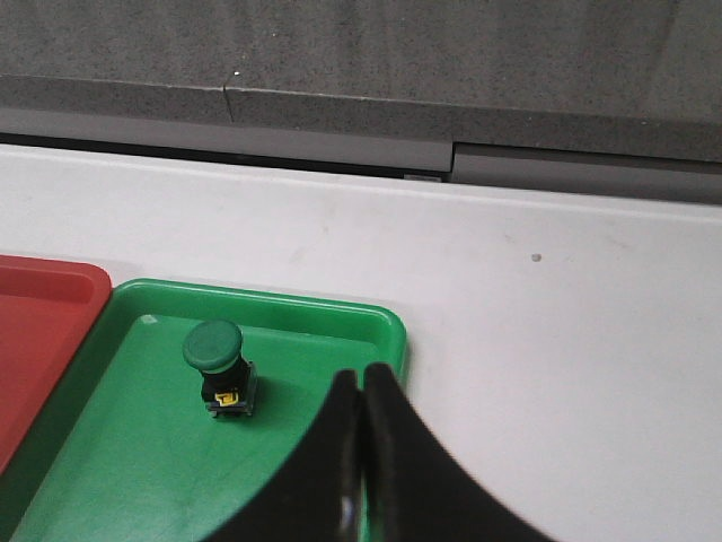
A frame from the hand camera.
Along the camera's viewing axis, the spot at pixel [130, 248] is 0.533 m out.
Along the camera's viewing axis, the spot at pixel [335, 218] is 0.551 m out.
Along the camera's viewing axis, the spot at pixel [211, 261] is 0.519 m out.
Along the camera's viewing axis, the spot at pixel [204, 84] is 0.543 m out.
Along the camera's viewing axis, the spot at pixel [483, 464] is 0.381 m out.
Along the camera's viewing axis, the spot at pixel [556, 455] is 0.383 m out.
